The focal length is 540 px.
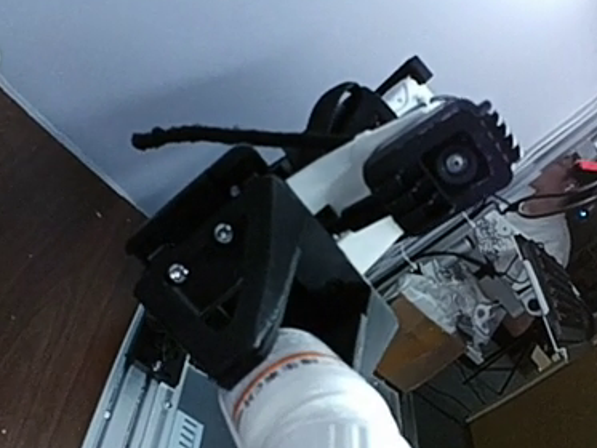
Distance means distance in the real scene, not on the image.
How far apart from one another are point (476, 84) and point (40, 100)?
2.103ft

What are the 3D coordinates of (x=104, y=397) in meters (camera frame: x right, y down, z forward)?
(-0.205, 0.182, 0.524)

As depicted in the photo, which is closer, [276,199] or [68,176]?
[276,199]

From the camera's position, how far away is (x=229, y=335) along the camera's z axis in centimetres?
13.3

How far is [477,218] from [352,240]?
0.631m

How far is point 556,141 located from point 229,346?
0.731 metres

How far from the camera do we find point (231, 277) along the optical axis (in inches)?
6.96

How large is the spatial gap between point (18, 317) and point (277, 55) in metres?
0.463

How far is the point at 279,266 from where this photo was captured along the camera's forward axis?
0.151 m

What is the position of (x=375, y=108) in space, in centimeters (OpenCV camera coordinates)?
(4.0, -6.0, 27.3)

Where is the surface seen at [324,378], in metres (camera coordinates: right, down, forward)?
(0.005, 0.031, 0.106)

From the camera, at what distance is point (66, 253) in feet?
1.997

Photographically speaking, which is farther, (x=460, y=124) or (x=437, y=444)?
(x=437, y=444)

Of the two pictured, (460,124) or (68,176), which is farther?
(68,176)

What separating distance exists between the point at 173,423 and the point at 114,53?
1.634 feet

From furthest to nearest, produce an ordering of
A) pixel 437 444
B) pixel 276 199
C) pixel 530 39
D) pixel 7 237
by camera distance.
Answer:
pixel 437 444 > pixel 530 39 > pixel 7 237 > pixel 276 199

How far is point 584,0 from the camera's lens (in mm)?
631

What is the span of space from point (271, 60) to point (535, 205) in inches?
17.54

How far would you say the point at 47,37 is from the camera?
70.0 cm

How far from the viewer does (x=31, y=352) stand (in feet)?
1.604

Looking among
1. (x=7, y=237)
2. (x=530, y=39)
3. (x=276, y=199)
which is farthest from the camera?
(x=530, y=39)

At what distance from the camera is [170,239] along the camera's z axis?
0.204 metres

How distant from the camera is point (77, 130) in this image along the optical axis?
0.764 metres
